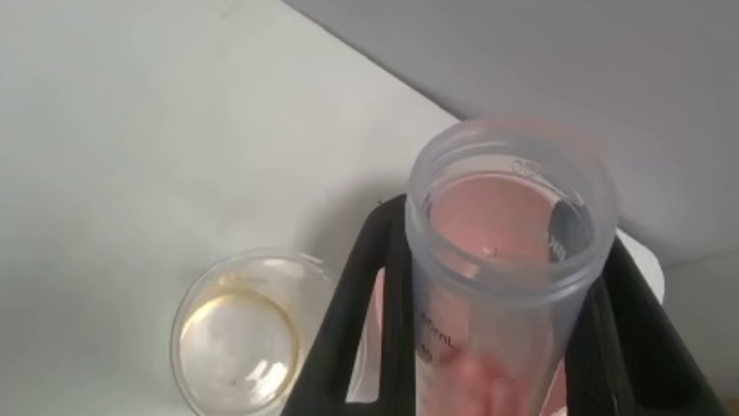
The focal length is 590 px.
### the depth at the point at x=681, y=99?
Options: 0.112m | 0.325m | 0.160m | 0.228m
0.325m

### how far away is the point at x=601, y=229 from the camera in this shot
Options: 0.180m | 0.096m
0.096m

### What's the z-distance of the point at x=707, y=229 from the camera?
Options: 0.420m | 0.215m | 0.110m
0.420m

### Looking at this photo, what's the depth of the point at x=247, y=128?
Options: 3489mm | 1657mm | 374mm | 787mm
374mm

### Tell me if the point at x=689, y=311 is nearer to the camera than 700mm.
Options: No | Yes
Yes

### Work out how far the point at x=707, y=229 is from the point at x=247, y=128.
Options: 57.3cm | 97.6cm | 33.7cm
33.7cm

